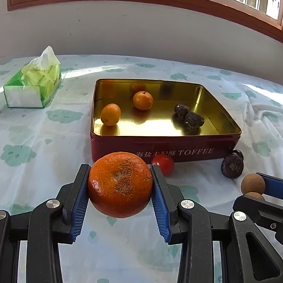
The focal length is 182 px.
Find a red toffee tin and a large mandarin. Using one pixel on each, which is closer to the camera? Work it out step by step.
Red toffee tin: pixel (165, 150), depth ≈ 23.9 cm
Large mandarin: pixel (120, 184), depth ≈ 9.4 cm
Compare the depths: 9.4 < 23.9
Answer: large mandarin
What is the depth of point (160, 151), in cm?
23.9
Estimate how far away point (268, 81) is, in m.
0.650
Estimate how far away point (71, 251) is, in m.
0.146
